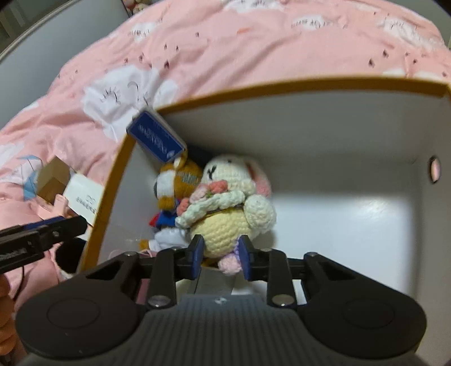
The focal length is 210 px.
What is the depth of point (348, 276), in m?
0.068
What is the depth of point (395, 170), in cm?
16.4
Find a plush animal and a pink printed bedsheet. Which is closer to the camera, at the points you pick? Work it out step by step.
Plush animal: pixel (229, 206), depth ≈ 17.2 cm
Pink printed bedsheet: pixel (210, 43), depth ≈ 31.1 cm
Comparison: 17.2 < 31.1
Closer: plush animal
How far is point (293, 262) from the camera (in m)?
0.088
